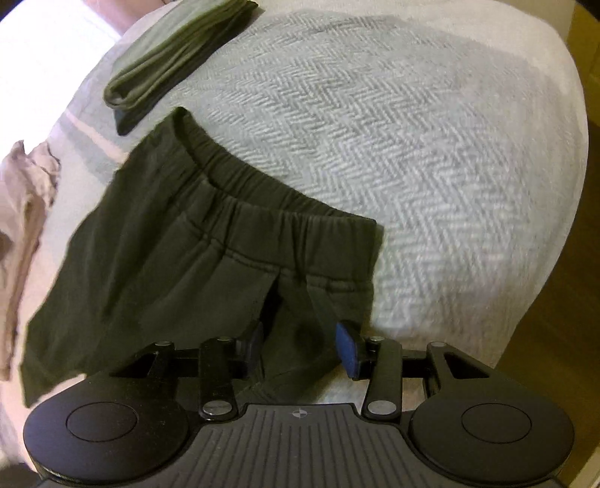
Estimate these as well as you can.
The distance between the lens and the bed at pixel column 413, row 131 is 19 cm.
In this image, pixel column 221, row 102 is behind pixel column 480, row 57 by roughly 12 cm.
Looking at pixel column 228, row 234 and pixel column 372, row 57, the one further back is pixel column 372, row 57.
